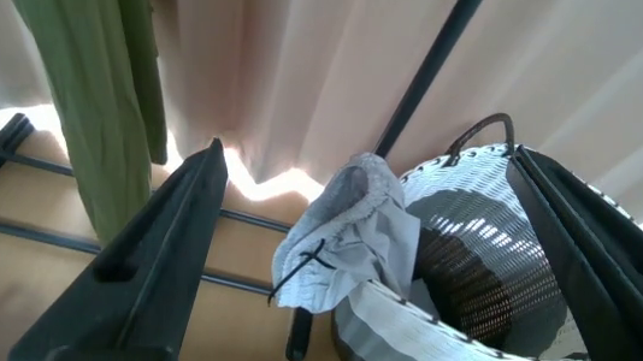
What is the distance between the camera and the spot at pixel 284,21, in cm? -> Approximately 66.0 cm.
Depth of the spot at pixel 361,234 from the viewer, in cm? -> 44.1 cm, roughly.
Identify whichever of the spot at pixel 307,138 and the spot at pixel 499,106 lies farther from the camera. -> The spot at pixel 307,138 is the farther one.
